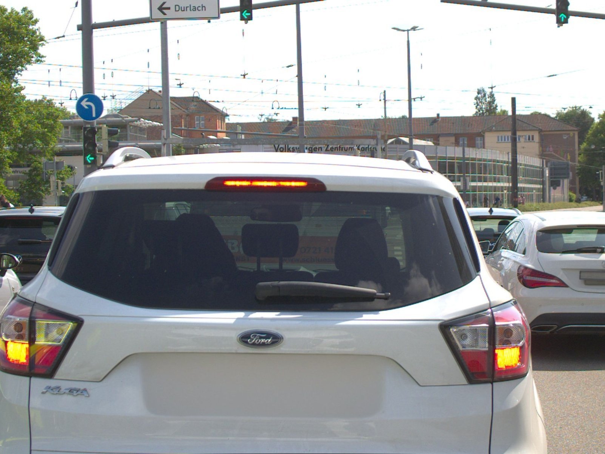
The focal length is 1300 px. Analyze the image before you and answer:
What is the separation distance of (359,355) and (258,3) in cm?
2461

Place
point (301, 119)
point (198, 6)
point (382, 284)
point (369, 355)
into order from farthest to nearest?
point (301, 119) → point (198, 6) → point (382, 284) → point (369, 355)

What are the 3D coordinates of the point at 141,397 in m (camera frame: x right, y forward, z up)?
(-0.45, 3.61, -0.47)

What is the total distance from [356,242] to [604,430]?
5.72 meters

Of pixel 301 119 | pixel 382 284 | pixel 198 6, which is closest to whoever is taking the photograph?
pixel 382 284

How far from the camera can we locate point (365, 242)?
12.0ft

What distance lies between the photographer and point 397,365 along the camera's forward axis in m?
3.62

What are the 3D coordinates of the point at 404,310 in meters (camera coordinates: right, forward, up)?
(0.28, 3.63, -0.23)

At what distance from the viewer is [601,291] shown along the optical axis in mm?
12297

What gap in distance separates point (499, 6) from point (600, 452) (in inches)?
836

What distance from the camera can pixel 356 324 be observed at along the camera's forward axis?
3626mm

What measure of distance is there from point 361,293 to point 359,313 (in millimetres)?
74

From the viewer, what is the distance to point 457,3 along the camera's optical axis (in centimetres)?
2815

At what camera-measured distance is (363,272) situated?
3635 mm

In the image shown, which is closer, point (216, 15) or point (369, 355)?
point (369, 355)

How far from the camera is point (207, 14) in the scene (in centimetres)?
2774

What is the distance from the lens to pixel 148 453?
11.8 ft

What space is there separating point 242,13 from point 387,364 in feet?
81.4

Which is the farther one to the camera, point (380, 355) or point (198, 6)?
point (198, 6)

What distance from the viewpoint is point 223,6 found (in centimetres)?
2776

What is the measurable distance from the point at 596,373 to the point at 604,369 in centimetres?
28

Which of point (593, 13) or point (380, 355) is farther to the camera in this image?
point (593, 13)

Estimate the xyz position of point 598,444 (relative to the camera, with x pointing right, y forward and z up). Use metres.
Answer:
(1.91, 8.36, -1.39)
